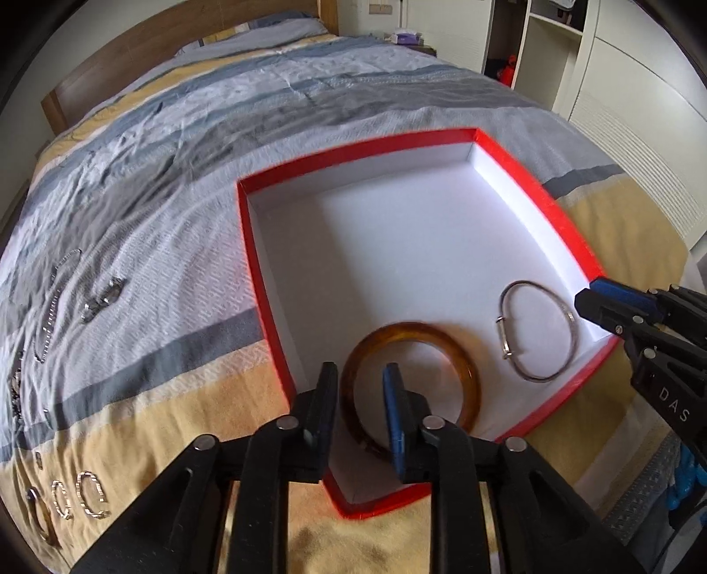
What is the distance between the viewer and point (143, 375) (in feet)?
0.45

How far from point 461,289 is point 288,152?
0.680 feet

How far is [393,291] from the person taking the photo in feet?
0.54

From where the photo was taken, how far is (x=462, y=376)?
0.451 feet

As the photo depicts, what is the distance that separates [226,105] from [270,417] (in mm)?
515

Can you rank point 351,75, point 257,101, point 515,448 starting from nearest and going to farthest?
point 515,448 → point 257,101 → point 351,75

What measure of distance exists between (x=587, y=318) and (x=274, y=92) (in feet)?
1.77

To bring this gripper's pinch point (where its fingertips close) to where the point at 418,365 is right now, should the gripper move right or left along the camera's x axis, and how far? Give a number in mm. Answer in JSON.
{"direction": "right", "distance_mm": 33}

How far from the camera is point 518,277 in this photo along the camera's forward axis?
169mm

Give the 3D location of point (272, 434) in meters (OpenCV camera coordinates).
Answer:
(-0.025, 0.039, 0.069)

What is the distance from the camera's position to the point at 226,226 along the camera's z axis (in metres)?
0.19

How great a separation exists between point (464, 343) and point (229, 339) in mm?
140

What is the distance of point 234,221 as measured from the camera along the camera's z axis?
0.20m

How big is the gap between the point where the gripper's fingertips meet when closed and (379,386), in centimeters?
1.7

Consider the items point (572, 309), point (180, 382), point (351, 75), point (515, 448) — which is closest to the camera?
point (515, 448)

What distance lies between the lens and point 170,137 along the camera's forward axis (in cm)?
32.1

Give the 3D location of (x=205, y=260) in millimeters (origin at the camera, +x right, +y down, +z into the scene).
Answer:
(-115, -30, 179)

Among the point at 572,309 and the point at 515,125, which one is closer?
the point at 572,309

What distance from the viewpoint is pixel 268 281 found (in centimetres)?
15.5

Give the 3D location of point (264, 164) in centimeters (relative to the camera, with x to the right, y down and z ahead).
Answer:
(-9.2, -13.3, 23.1)

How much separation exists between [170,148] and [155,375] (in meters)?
0.36

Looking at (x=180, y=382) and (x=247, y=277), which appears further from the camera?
(x=247, y=277)

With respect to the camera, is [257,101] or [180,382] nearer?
[180,382]

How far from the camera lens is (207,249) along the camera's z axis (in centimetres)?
18.4

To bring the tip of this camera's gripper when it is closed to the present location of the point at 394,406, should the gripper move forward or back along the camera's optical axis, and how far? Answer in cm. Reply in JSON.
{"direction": "back", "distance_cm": 4.2}

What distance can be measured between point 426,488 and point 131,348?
8.11 inches

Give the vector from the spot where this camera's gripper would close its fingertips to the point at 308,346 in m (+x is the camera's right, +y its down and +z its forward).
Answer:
(-0.028, -0.009, 0.018)
